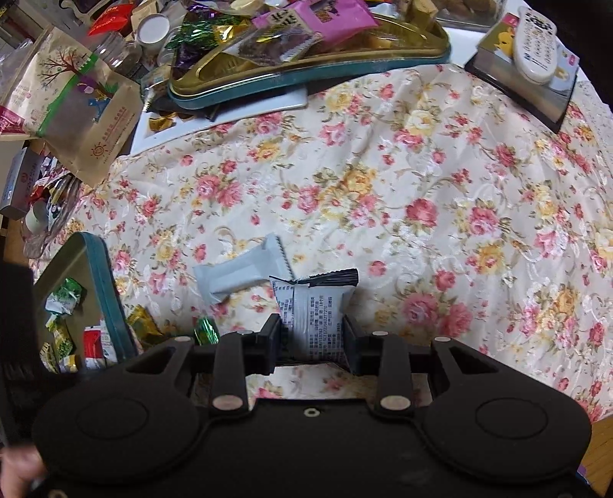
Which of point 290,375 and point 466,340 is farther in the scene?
point 290,375

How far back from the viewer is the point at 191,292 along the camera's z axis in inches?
9.52

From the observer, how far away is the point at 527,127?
199 millimetres

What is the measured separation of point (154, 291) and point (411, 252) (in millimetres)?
239

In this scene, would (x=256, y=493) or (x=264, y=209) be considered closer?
(x=256, y=493)

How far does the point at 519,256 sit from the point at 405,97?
165mm

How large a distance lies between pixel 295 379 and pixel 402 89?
257 millimetres

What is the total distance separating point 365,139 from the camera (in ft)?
0.734

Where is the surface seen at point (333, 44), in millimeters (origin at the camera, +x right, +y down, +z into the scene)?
(18, -192, 214)

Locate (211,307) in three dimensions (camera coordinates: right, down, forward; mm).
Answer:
(-89, 48, 235)

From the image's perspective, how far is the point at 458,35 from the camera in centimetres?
24.1

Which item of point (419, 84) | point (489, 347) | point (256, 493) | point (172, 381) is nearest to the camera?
point (256, 493)

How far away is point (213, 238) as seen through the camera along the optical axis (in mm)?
246

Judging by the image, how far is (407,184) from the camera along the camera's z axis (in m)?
0.212

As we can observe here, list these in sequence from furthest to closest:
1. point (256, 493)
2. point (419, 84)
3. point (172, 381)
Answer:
point (419, 84) → point (172, 381) → point (256, 493)

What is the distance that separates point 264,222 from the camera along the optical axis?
0.238m

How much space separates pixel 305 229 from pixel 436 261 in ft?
0.347

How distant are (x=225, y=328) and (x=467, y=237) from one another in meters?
0.211

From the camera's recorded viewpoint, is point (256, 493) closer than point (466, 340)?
Yes

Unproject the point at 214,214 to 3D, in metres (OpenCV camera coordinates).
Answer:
(-0.091, -0.034, 0.249)

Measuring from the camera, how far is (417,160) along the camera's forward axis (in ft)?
0.698

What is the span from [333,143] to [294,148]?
0.118 feet

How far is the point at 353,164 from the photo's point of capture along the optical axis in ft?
0.744
